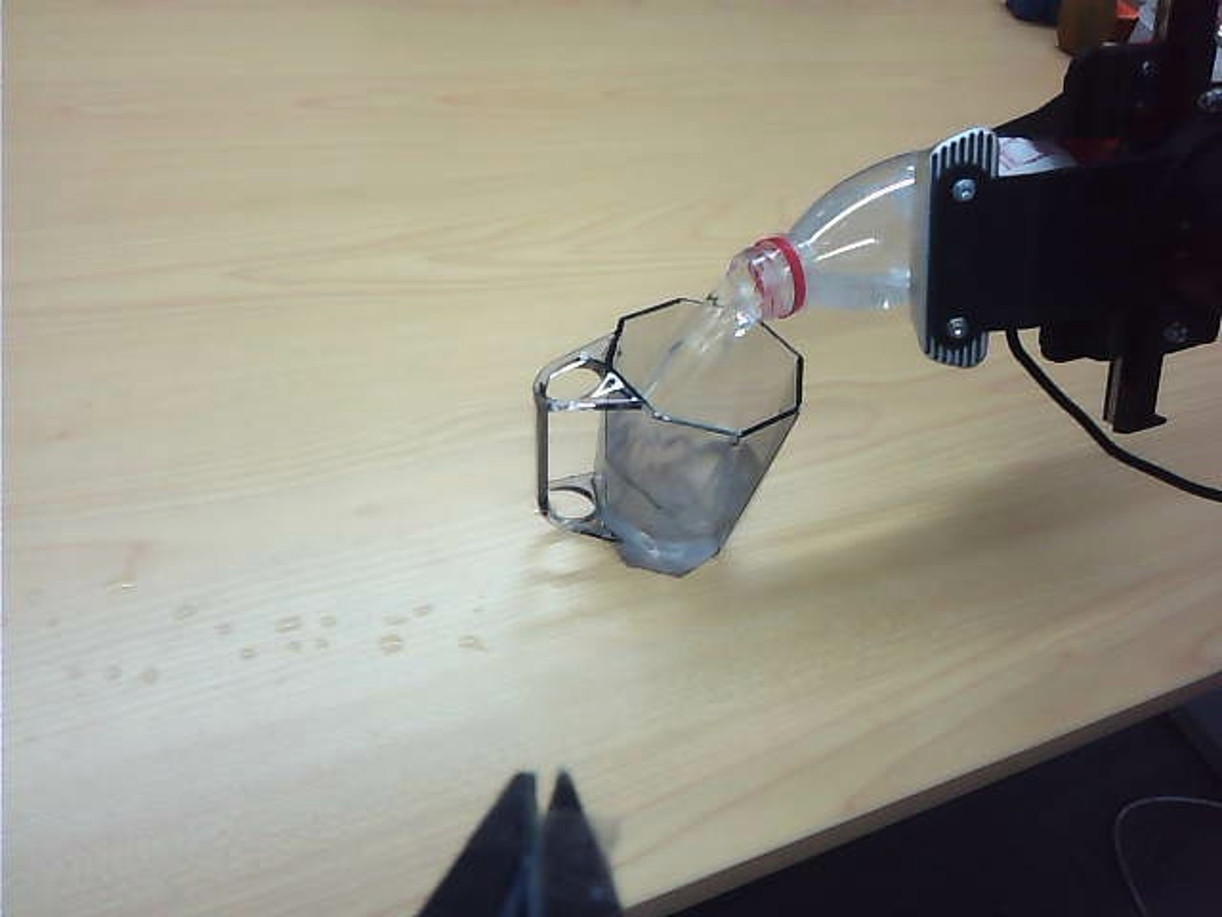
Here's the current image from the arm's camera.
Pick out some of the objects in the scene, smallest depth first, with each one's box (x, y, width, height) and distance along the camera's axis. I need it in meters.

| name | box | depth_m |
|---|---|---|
| clear plastic mug | [533, 300, 269, 275] | 0.339 |
| brown object | [4, 0, 1218, 917] | 0.359 |

